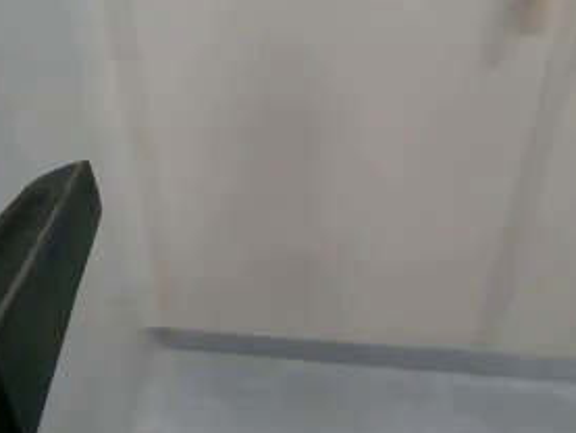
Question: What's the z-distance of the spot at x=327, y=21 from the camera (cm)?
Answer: 54.3

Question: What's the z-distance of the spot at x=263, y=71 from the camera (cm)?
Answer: 57.9

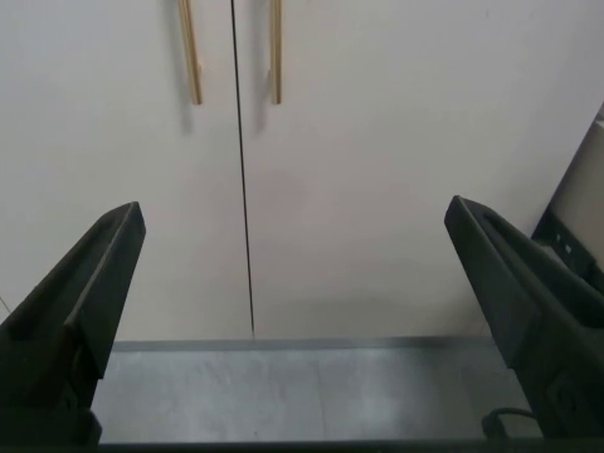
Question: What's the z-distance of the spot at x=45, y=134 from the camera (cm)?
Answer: 38.8

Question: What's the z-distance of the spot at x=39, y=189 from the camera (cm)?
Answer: 42.9

